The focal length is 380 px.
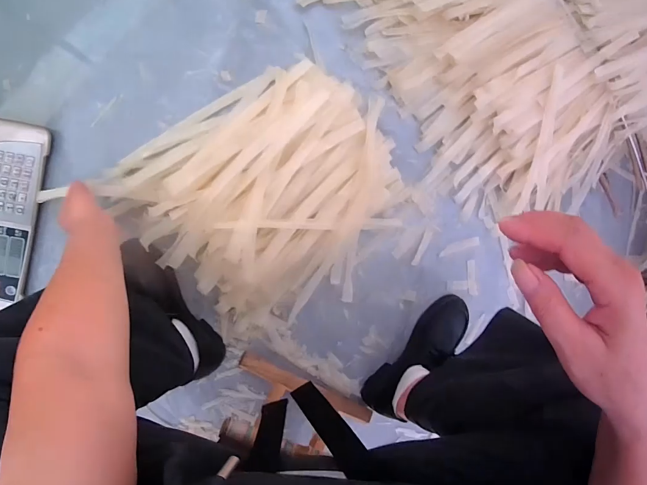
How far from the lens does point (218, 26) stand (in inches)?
20.78

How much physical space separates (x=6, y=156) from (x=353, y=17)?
62.9 centimetres

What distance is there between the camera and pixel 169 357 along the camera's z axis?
439mm

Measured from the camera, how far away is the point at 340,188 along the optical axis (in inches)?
21.63

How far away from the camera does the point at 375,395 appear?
60.8 centimetres

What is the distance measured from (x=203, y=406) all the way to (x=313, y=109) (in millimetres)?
538

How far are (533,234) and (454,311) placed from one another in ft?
1.59

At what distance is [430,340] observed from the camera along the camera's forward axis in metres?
0.61

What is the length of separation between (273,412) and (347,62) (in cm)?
53.7

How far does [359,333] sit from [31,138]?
0.65m

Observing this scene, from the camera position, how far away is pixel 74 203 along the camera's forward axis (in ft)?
1.28

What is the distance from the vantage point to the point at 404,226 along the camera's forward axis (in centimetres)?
62.1

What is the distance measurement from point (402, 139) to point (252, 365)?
0.46 metres

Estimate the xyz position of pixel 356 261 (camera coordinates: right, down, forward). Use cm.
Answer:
(5.4, 3.1, 60.7)

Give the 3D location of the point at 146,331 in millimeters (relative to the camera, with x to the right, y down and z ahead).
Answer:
(-218, 110, 419)

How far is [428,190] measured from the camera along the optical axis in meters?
0.62

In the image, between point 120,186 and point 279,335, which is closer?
point 120,186

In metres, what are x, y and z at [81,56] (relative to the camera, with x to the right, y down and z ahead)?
(-0.398, -0.339, 0.489)

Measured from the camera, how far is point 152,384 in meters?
0.40
